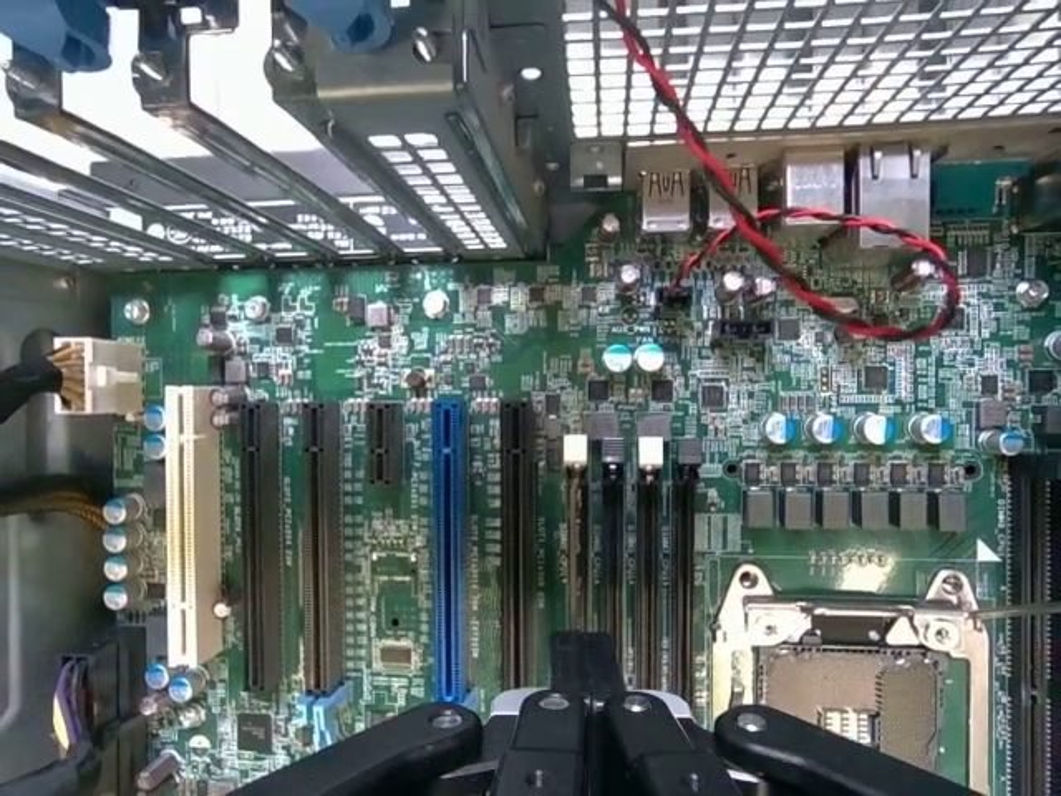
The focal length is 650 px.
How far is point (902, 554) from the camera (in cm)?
18.7
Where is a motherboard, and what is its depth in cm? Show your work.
Position in the image: (395, 473)
Edge pixels: (114, 481), (1020, 479)
Apparent size = sqrt((1020 - 114)^2 + (481 - 479)^2) = 906 px
Real size ≈ 27.7 cm
Depth = focal length * real size / apparent size = 650 * 27.7 / 906 = 19.9 cm
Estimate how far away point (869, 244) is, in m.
0.159
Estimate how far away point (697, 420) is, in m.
0.194
